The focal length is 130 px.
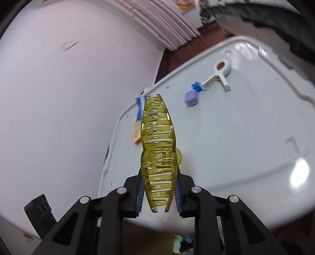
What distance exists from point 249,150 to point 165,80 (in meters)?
0.373

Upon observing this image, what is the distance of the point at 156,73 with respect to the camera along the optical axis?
137.6 cm

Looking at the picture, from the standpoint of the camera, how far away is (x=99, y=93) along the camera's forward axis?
750 mm

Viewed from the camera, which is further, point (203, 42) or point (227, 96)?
point (203, 42)

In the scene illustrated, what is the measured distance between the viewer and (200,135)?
0.224 meters

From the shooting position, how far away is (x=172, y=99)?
1.169ft

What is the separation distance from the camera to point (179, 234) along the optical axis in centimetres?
14.6

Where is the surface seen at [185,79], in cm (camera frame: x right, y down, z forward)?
(8.6, -15.0, 35.7)

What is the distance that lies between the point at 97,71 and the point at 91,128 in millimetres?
449

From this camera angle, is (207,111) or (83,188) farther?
(83,188)

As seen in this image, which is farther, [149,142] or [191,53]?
[191,53]

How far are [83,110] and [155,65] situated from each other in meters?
1.125

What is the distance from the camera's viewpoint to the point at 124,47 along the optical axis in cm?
109.8

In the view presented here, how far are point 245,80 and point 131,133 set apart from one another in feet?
1.287

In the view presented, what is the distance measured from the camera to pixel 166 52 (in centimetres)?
173.6

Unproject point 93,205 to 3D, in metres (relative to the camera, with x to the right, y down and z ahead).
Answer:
(-0.042, 0.050, 0.061)

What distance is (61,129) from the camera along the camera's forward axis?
1.680 ft
